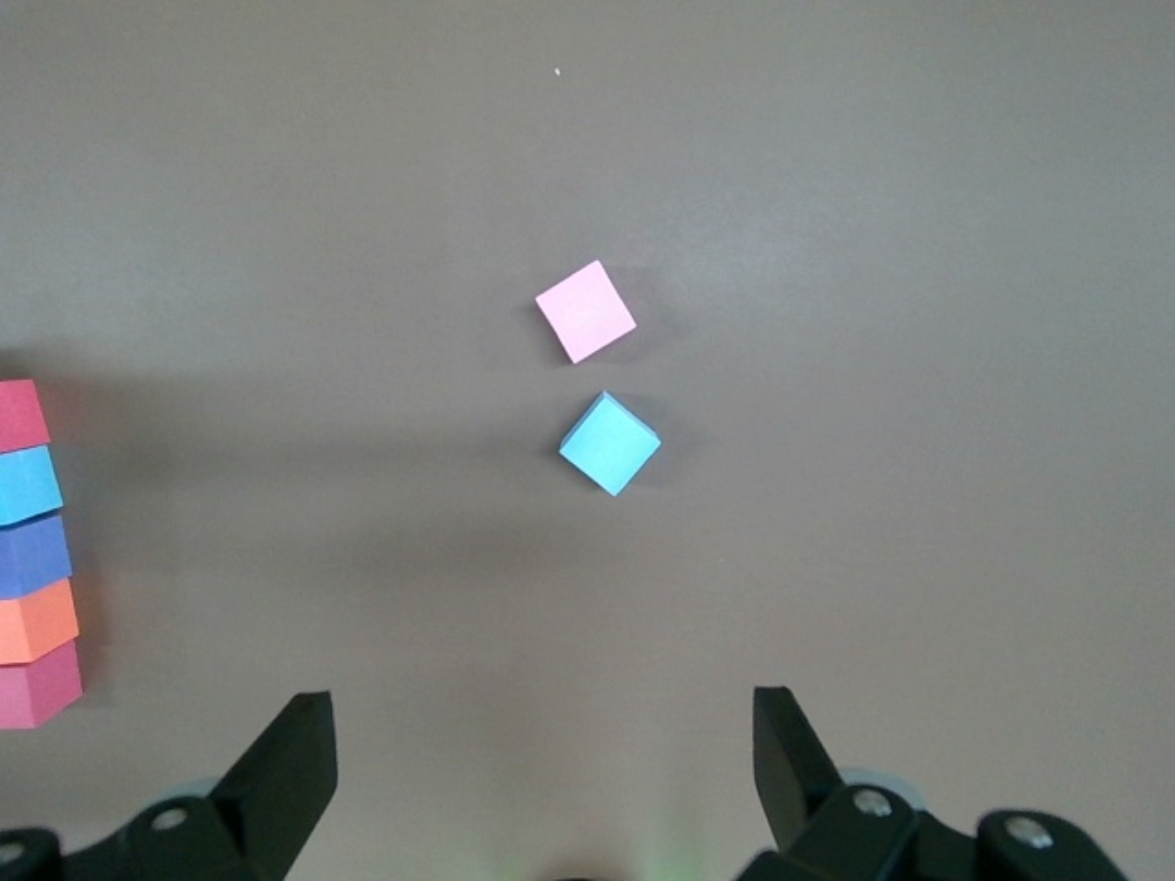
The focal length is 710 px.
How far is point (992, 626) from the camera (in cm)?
66.3
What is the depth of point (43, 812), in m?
0.718
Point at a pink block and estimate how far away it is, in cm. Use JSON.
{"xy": [584, 309], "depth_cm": 56.8}
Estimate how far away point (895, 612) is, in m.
0.663
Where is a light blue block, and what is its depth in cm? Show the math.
Position in the image: (608, 445)
Endpoints: (580, 420), (639, 469)
Apparent span = sqrt((639 - 580)**2 + (469 - 420)**2) = 77 px
Actual span ~ 6.4 cm
Depth = focal length * actual span / apparent span = 710 * 6.4 / 77 = 59.0 cm
